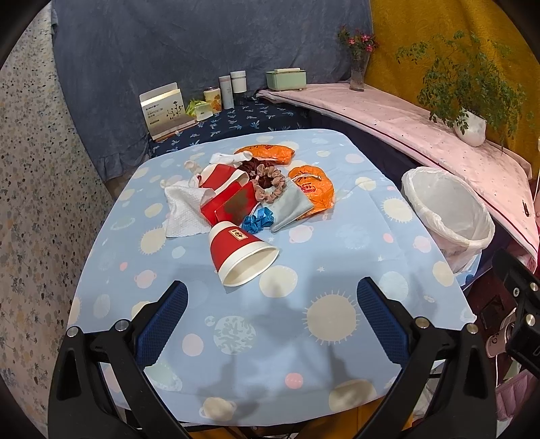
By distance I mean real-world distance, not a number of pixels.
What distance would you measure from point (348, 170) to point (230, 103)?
33.46 inches

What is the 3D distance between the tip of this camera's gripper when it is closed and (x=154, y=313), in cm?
7.7

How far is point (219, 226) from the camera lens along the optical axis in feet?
0.967

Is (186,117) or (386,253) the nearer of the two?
(386,253)

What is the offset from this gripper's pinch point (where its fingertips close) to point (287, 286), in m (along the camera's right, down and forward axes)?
(0.022, 0.052, 0.126)

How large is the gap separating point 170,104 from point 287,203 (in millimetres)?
877

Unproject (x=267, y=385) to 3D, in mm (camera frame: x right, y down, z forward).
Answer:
(-4, 179, 170)

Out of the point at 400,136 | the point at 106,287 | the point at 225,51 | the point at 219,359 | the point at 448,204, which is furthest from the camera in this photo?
the point at 225,51

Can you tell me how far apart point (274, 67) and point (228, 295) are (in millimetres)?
1200

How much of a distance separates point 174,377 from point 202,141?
717 millimetres

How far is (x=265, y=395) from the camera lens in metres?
0.161

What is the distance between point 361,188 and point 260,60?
0.994m

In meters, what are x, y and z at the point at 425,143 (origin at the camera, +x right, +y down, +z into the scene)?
(0.459, -0.223, 0.460)

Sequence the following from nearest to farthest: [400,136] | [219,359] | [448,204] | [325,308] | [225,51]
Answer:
[219,359], [325,308], [448,204], [400,136], [225,51]

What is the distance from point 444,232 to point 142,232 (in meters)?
0.560

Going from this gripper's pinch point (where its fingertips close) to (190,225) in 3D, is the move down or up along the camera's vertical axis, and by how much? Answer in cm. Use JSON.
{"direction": "up", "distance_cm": 2.4}

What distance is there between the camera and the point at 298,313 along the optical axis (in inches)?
9.02

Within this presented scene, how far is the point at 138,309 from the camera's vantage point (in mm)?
236

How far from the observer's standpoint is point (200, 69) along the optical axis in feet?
2.636

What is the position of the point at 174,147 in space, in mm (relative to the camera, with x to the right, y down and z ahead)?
(-360, -267, 685)

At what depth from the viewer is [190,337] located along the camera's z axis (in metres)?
0.212

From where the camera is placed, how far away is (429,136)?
520 mm

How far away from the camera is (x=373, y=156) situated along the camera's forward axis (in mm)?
753

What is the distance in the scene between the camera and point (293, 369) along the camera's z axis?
0.594ft

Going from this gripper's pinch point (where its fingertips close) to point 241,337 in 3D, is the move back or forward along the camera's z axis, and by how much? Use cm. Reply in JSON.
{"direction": "forward", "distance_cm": 8.2}

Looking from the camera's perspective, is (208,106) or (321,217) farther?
(208,106)

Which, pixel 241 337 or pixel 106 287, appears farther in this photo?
pixel 106 287
